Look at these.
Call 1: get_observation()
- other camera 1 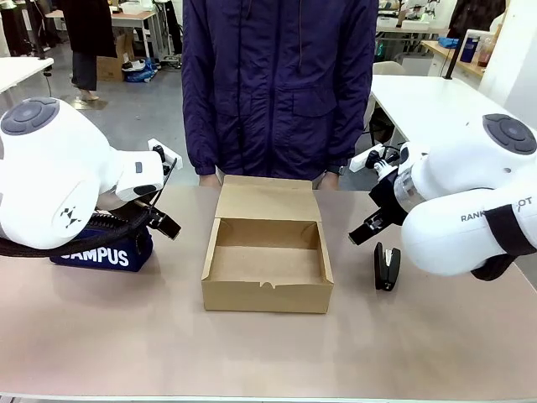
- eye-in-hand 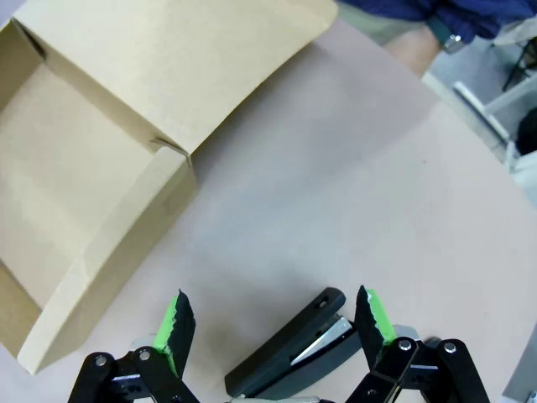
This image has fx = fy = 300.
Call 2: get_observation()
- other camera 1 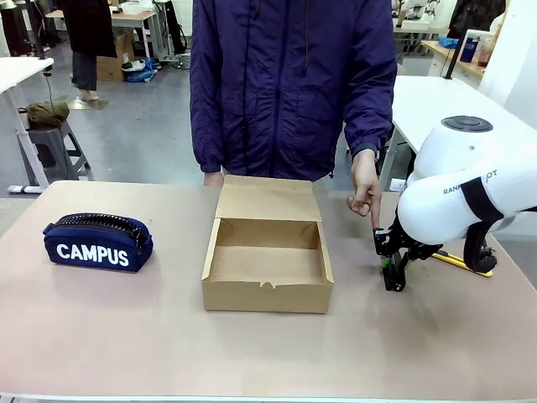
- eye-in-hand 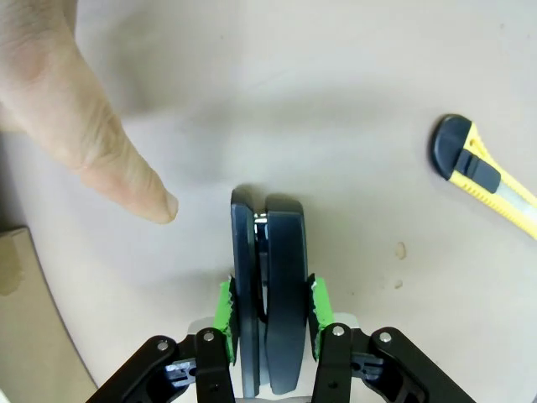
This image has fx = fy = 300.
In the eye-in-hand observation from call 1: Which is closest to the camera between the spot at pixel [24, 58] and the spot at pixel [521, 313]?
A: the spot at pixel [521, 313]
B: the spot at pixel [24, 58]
B: the spot at pixel [24, 58]
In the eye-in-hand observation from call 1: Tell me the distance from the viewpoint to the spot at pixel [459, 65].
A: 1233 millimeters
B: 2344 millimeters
A: 1233 millimeters
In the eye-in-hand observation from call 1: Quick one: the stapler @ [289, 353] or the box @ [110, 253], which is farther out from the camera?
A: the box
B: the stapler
B: the stapler
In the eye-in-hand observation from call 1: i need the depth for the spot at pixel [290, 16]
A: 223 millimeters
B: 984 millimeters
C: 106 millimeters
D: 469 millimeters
A: 223 millimeters
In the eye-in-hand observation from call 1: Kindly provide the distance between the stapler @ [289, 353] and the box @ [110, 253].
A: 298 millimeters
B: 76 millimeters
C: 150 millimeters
C: 150 millimeters
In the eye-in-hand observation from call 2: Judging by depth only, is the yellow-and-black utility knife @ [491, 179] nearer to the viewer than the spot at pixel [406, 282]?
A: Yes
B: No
A: Yes
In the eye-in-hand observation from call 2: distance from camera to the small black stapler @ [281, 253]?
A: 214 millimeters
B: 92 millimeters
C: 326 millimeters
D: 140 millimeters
D: 140 millimeters
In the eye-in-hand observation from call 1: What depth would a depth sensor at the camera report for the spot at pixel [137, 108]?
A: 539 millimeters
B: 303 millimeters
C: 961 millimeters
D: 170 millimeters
D: 170 millimeters
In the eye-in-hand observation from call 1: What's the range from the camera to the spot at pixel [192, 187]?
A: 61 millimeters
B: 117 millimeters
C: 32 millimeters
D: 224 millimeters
D: 224 millimeters
